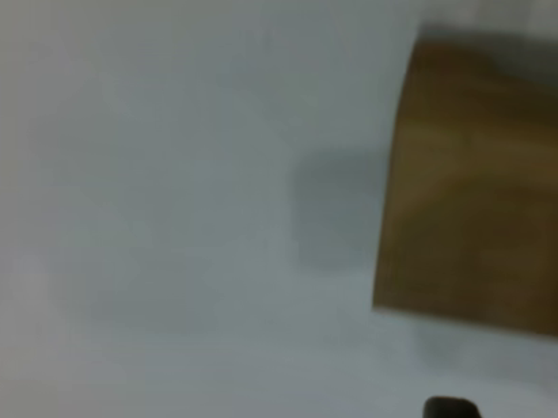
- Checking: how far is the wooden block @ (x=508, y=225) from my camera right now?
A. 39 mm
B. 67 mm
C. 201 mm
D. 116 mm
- D.
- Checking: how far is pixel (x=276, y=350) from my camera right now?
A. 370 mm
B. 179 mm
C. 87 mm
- B.
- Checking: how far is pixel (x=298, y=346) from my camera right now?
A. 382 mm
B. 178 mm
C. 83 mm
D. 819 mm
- B.
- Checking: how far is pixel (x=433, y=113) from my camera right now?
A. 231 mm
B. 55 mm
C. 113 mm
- C.
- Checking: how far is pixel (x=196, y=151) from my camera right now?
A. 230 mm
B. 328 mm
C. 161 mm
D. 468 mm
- C.
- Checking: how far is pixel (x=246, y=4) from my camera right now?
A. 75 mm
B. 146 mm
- B.
